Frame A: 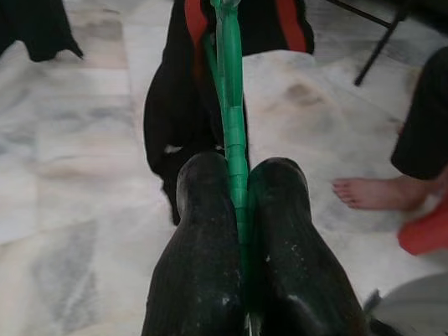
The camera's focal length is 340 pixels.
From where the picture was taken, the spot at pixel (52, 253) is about 29.9 inches away.
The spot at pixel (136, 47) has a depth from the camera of 43.4 inches.
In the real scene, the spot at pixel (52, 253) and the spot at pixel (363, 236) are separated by 30.0 inches, point to point.
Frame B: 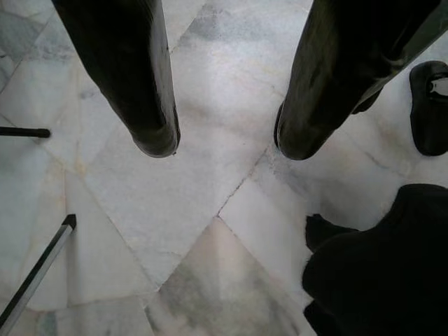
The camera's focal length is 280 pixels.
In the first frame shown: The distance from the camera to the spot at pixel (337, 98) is 41.6 inches.
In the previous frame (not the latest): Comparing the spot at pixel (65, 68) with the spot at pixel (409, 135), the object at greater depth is the spot at pixel (65, 68).
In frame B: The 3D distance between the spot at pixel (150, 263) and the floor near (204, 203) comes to 7.2 inches.
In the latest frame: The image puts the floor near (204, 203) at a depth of 24.3 inches.
